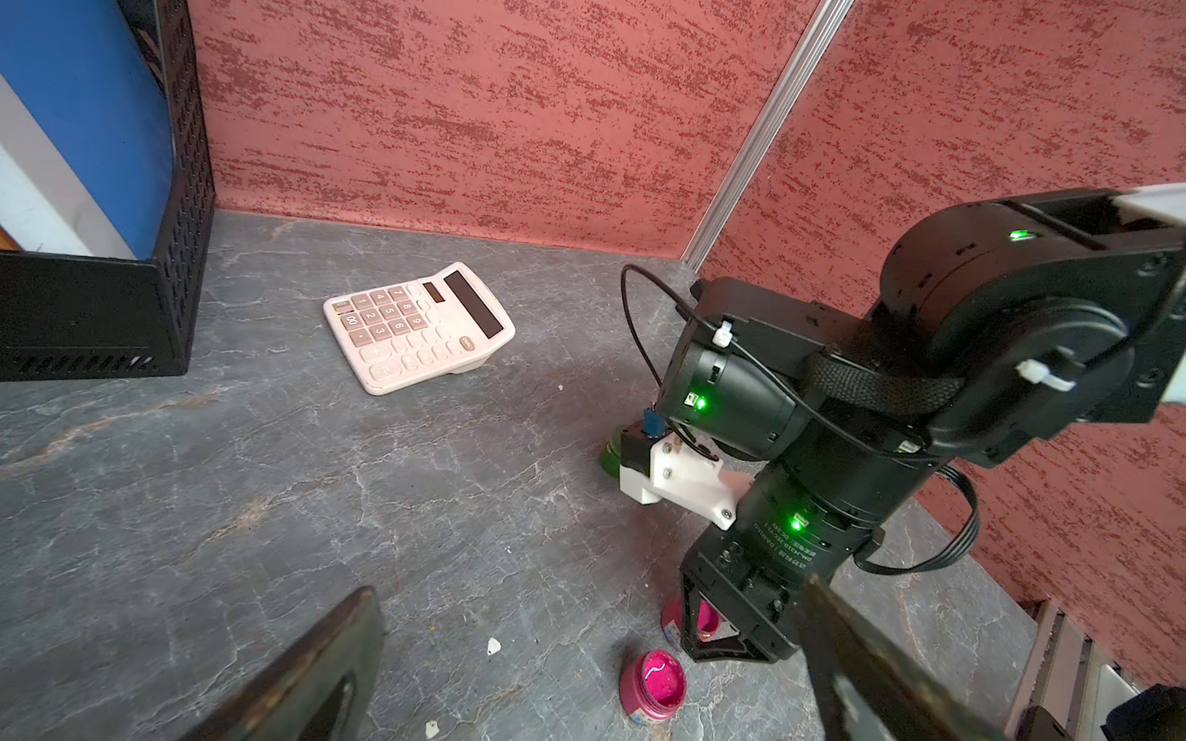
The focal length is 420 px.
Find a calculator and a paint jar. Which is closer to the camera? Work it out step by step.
Calculator: pixel (414, 330), depth: about 39.4 cm
Paint jar: pixel (652, 688), depth: about 25.9 cm
Compare the depths: 25.9 < 39.4
Closer to the camera: paint jar
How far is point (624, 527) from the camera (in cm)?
35.9
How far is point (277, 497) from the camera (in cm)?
27.1
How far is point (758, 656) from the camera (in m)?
0.231
